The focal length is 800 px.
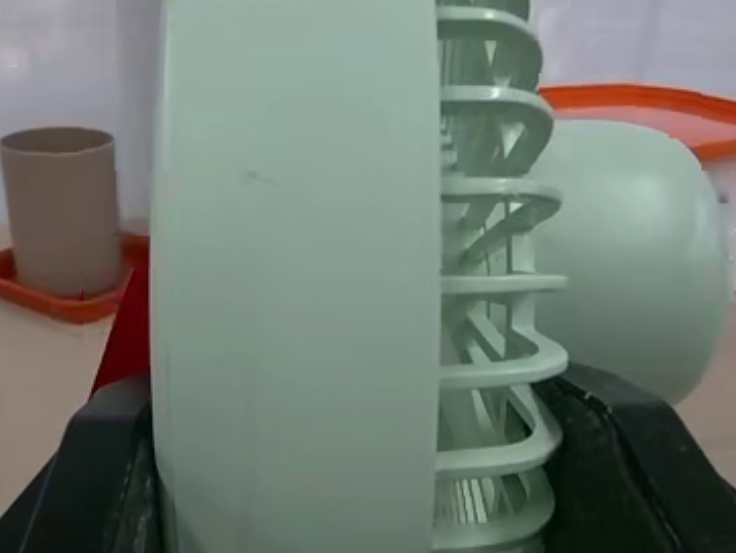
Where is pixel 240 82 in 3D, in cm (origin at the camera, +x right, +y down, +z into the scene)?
(-1.1, -1.7, 7.0)

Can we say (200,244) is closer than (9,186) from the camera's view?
Yes

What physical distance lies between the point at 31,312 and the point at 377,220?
465mm

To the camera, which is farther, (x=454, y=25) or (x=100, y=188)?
(x=100, y=188)

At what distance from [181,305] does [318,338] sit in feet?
0.04

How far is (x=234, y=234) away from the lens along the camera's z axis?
0.07 m

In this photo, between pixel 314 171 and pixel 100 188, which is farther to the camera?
pixel 100 188

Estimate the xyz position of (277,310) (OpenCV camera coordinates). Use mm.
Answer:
(-8, 3, 66)

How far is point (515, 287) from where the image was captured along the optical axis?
0.08 meters

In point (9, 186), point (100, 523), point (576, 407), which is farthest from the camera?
point (9, 186)

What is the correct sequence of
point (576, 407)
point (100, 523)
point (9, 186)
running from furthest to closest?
point (9, 186)
point (576, 407)
point (100, 523)

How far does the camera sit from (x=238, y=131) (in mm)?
69

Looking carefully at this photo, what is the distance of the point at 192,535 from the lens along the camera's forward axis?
0.220 ft

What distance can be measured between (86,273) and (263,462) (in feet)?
1.51

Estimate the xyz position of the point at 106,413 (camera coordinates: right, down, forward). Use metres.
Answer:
(-0.025, 0.013, 0.073)

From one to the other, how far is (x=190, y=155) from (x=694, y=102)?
2.158 feet

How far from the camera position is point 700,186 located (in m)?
0.12

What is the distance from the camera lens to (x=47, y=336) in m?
0.46

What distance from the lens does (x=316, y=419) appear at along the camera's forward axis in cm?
6.6

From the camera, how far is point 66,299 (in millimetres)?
471

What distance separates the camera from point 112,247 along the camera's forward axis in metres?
0.50
